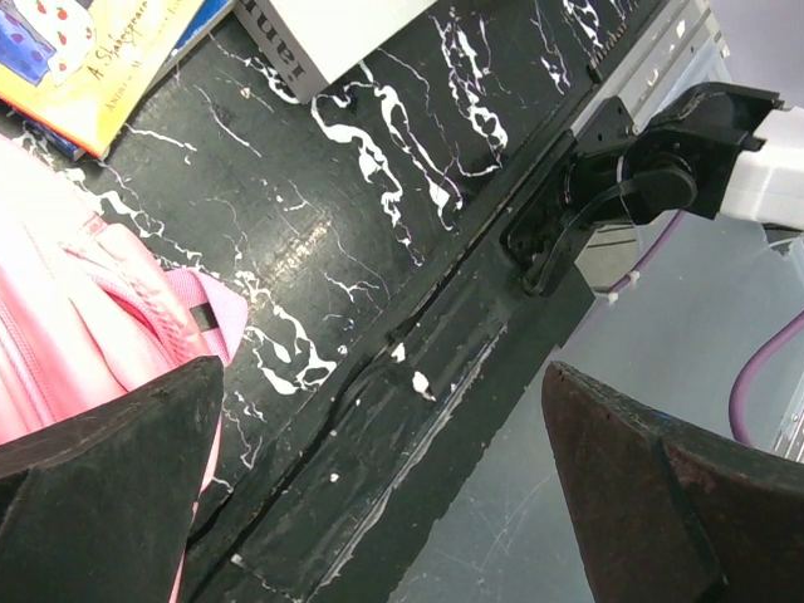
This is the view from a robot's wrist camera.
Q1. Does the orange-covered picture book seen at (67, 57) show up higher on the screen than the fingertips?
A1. Yes.

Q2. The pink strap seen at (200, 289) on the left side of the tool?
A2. Yes.

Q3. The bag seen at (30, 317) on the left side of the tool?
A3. Yes.

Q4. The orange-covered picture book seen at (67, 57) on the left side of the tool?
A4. Yes.

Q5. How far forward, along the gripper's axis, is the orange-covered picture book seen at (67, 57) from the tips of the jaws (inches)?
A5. That'd be 6.6 inches.

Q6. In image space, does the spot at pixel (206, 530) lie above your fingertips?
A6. No.

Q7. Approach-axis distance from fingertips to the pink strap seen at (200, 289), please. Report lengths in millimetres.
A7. 124 millimetres from the fingertips.

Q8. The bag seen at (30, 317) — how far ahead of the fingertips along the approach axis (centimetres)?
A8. The bag seen at (30, 317) is 4.5 centimetres ahead.

